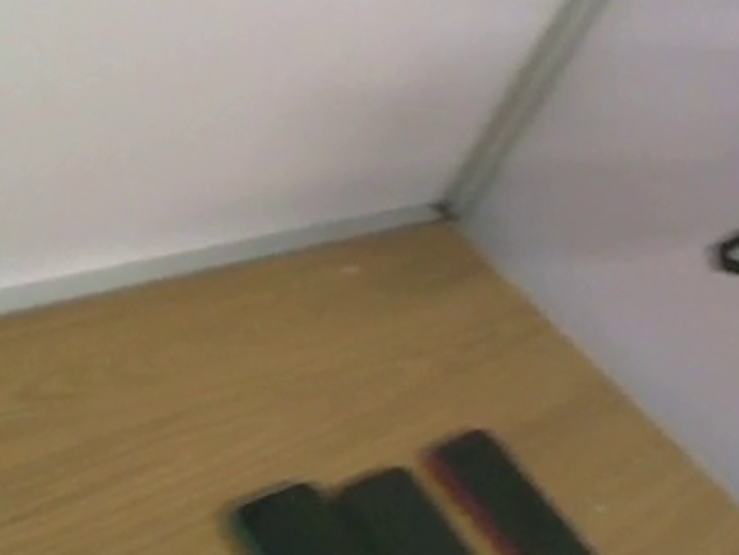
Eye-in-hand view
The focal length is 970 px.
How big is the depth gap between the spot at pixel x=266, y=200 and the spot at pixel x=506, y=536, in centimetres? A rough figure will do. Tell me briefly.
I'd say 13 cm.
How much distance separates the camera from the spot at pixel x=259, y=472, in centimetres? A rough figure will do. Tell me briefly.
It's about 59 cm away.
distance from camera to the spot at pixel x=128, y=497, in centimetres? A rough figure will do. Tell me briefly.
The camera is 53 cm from the spot at pixel x=128, y=497.
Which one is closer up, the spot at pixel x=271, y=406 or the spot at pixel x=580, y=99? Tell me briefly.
Closer: the spot at pixel x=271, y=406
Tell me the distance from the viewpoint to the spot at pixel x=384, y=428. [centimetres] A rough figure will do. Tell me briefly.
Around 68 cm.
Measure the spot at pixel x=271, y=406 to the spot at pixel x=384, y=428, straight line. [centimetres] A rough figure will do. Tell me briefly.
It comes to 9 cm.
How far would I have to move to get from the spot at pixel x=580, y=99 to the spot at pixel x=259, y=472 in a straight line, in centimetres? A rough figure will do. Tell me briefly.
Estimated: 50 cm.
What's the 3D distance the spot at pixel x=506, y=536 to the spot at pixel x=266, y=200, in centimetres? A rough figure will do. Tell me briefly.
My estimate is 32 cm.
